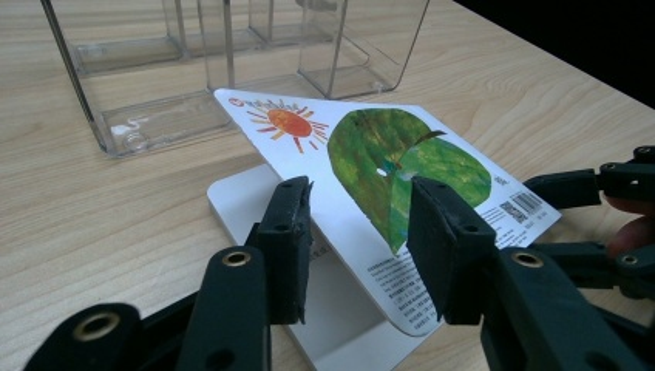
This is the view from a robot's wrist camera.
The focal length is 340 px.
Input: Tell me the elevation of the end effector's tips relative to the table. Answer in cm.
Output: Approx. 7.1 centimeters.
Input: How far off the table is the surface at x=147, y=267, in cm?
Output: Approx. 0.0 centimeters.
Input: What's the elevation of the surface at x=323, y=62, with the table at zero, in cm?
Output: Approx. 3.3 centimeters.
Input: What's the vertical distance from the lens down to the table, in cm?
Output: Approx. 15.7 centimeters.
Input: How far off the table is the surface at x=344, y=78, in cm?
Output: Approx. 1.7 centimeters.
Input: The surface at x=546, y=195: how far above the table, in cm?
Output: Approx. 1.7 centimeters.
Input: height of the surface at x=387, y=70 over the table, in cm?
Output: Approx. 2.2 centimeters.
